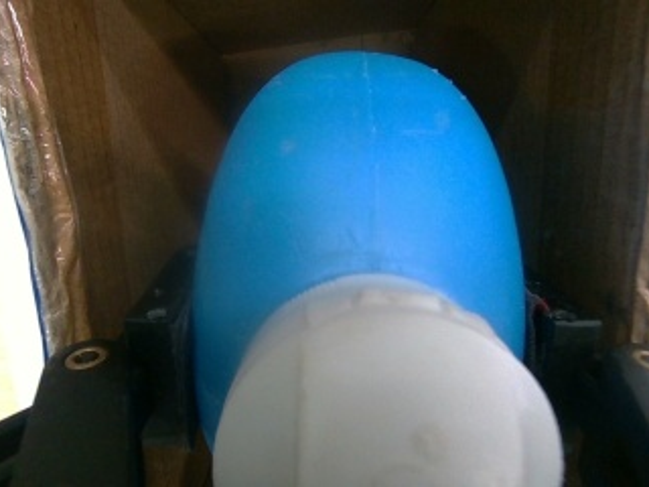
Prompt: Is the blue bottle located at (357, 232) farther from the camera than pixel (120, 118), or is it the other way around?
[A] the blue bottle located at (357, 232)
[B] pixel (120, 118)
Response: [B]

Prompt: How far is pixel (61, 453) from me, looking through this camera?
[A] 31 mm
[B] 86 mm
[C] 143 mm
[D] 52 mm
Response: [D]

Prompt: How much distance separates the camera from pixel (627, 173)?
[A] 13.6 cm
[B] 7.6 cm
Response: [B]

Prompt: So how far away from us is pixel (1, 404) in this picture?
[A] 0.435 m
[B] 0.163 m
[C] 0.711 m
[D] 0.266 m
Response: [D]

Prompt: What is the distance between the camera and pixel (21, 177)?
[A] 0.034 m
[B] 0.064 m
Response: [B]

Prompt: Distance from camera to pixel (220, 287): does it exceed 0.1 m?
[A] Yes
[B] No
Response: [B]

